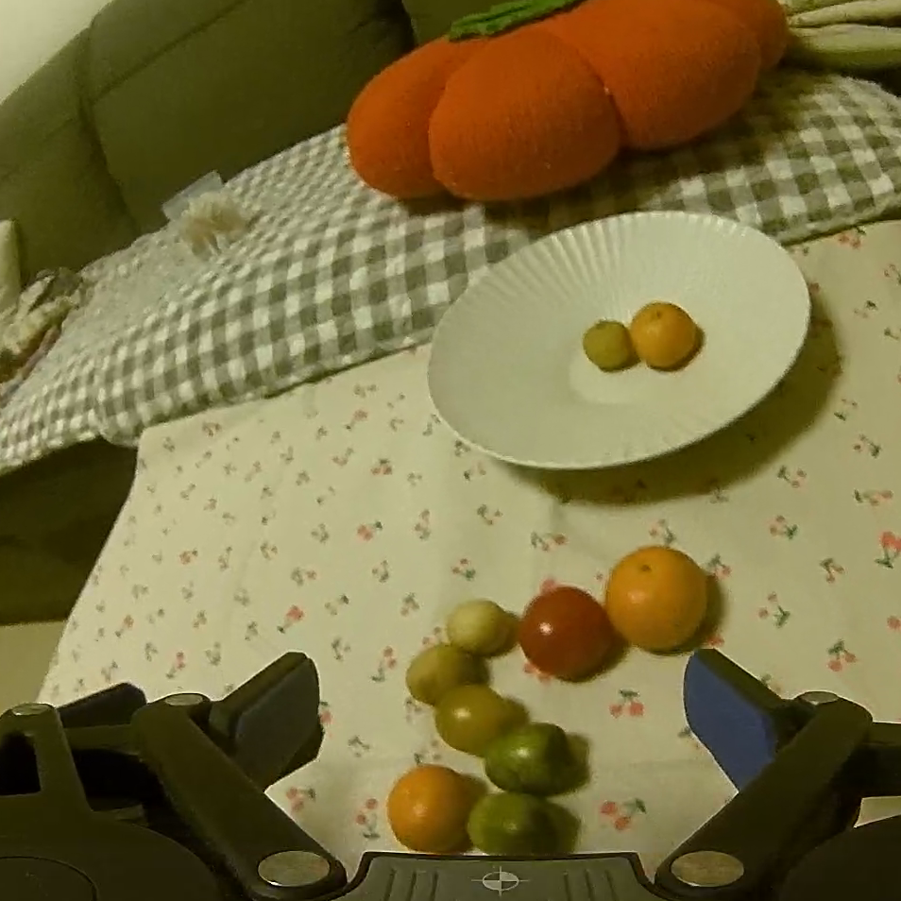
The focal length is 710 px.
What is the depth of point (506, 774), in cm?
24.5
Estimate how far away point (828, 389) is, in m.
0.32
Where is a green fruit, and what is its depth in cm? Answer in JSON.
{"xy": [509, 823], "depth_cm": 22.6}
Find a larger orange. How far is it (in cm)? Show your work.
Position in the image: (655, 588)
Opposite edges: (633, 644), (679, 552)
Size in the image = sqrt((679 - 633)^2 + (644 - 552)^2) = 103 px
True size: about 3.9 cm
Depth = focal length * true size / size in the image = 710 * 3.9 / 103 = 26.9 cm
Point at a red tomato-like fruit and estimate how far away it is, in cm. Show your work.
Position in the image: (567, 639)
Opposite edges: (533, 600), (599, 667)
Size in the image = sqrt((599 - 533)^2 + (667 - 600)^2) = 94 px
True size: about 3.7 cm
Depth = focal length * true size / size in the image = 710 * 3.7 / 94 = 27.9 cm
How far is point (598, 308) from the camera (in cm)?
41.1
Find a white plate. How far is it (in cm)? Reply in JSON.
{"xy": [514, 383], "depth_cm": 38.5}
